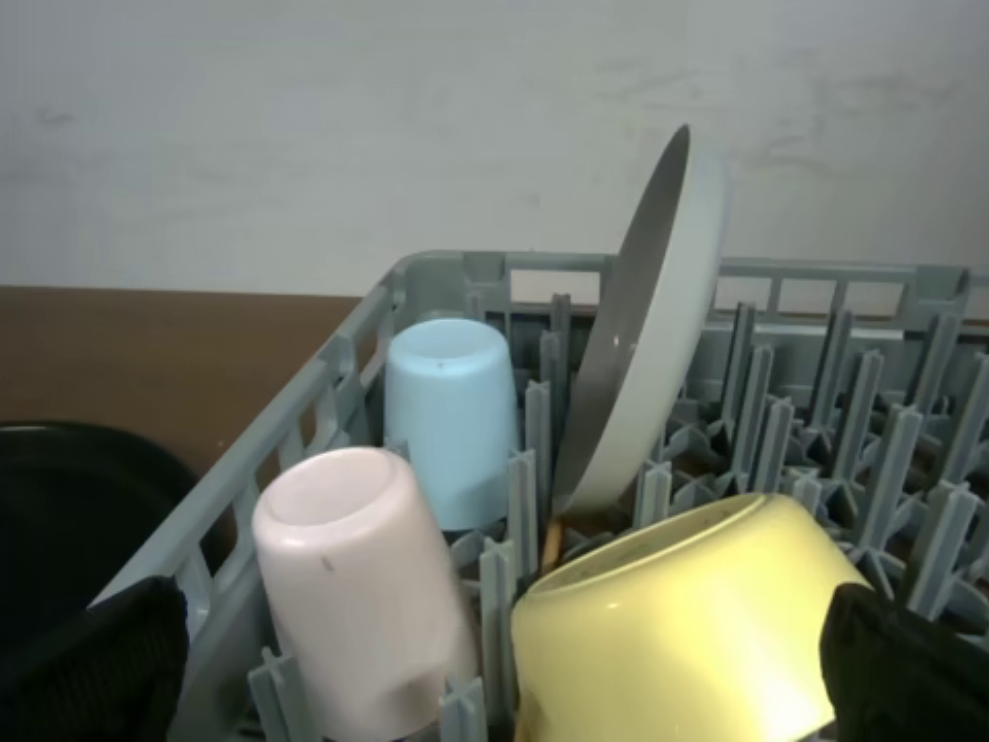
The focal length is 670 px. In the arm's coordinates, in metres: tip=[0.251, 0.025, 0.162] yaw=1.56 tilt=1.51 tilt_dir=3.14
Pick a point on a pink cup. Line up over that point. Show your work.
Pink cup: at (363, 586)
Going straight down, the gripper lands: below the picture
Gap right in the picture ~ -0.048 m
Gap up in the picture ~ 0.087 m
Picture right, in the arm's axes = (cos(yaw), sin(yaw)) = (cos(1.56), sin(1.56)) = (0.011, 1.000)
Picture up, in the arm's axes = (-sin(yaw), cos(yaw)) = (-1.000, 0.011)
Move = gap right * picture right + gap up * picture up = -0.048 * (0.011, 1.000) + 0.087 * (-1.000, 0.011) = (-0.088, -0.047) m
New position = tip + move = (0.251, 0.025) + (-0.088, -0.047) = (0.163, -0.022) m
Distance to move = sqrt((-0.088)**2 + (-0.047)**2) = 0.100 m
Lined up already (within 0.02 m)? 0.100 >= 0.02, so no
